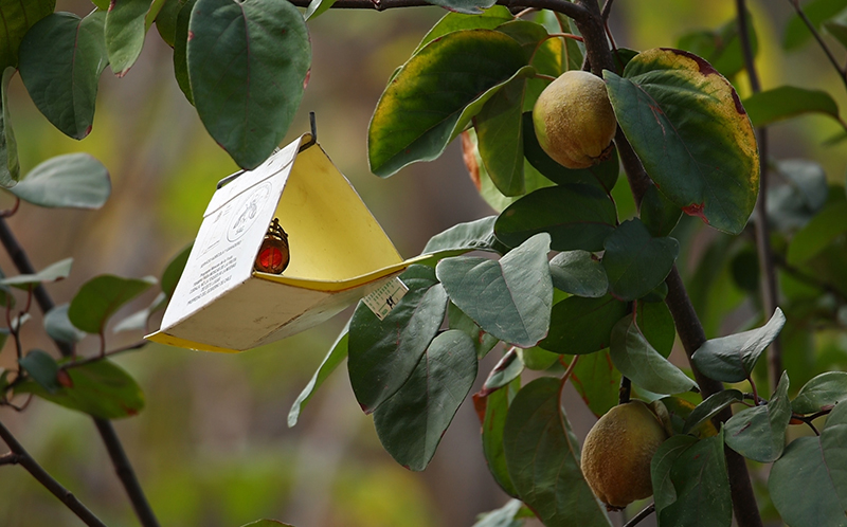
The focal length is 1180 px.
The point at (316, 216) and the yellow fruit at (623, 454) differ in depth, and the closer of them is the yellow fruit at (623, 454).
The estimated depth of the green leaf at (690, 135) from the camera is 604 mm.
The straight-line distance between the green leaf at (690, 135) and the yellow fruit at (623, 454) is 171 mm.
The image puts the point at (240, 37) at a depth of 539 mm.
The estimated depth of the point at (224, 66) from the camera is 531 mm.
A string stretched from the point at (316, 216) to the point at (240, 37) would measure 196 mm.
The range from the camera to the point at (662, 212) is 635 mm.
